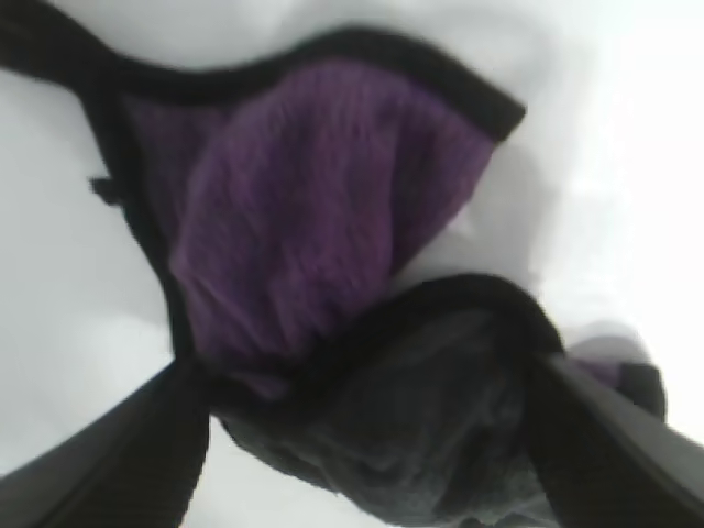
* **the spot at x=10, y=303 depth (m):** 0.164
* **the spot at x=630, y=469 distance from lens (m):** 0.080
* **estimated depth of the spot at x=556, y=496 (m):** 0.107
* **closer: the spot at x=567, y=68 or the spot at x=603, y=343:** spot at x=567, y=68
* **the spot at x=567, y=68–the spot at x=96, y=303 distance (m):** 0.135
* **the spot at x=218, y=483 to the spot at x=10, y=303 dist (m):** 0.083
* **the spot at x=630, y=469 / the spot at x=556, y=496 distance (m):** 0.031
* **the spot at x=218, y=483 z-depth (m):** 0.182
